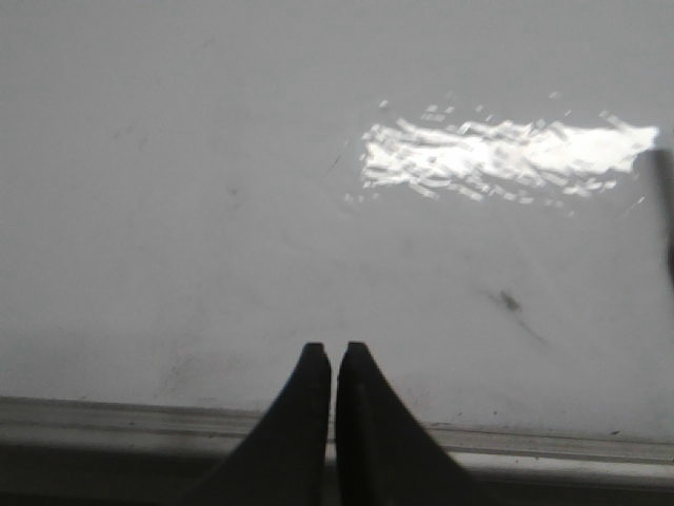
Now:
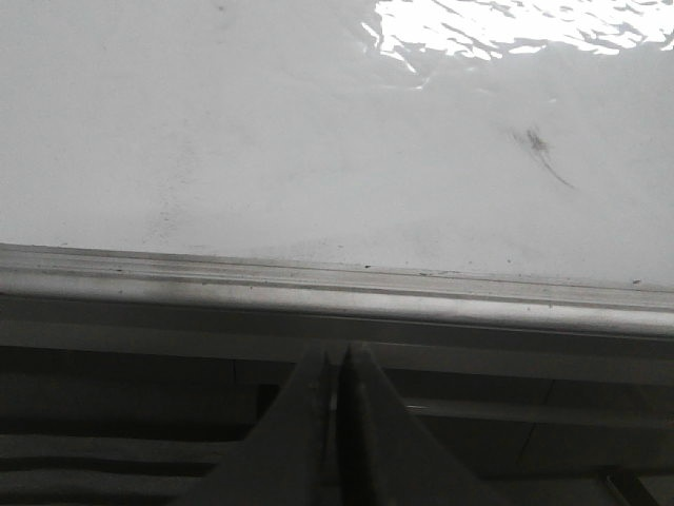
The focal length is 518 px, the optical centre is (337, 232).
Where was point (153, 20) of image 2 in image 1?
[180, 200]
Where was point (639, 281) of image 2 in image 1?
[618, 433]
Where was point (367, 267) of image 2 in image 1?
hidden
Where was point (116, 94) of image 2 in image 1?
[144, 261]
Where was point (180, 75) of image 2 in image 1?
[200, 245]
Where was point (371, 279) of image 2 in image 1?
hidden
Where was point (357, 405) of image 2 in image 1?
on the gripper
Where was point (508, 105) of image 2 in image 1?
[482, 269]
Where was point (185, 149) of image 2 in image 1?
[201, 308]
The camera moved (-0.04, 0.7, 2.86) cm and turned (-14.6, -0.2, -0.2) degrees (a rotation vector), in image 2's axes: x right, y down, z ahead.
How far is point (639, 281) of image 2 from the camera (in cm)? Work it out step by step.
Match in image 1: (618, 433)
Lens distortion: small
With the camera's turn undone = (618, 433) rotated by (14.6, 0.2, 0.2) degrees = (602, 293)
Shift in x = 602 - 639 = -37 px
Pixels from centre = 602 - 337 = 265 px
Depth = (focal length · move right - pixels from centre · move ahead) / shift = (518 · (-0.04) - 265 · 2.86) / (-37) = (-20.72 - 757.9) / (-37) = -778.62 / (-37) = 21.0 cm
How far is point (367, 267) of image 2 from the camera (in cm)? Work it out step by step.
Match in image 1: hidden, so can't triangulate
Estimated depth ≈ 20.6 cm
